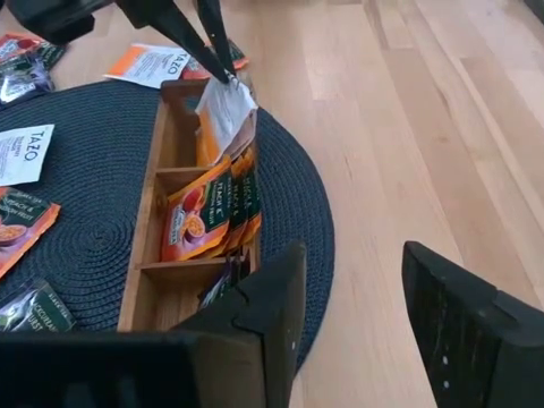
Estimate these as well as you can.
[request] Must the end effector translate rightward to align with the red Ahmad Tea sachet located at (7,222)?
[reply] No.
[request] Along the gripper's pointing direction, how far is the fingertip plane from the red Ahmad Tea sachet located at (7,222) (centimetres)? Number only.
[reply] 17.1
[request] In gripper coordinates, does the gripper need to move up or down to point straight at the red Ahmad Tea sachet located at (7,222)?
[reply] down
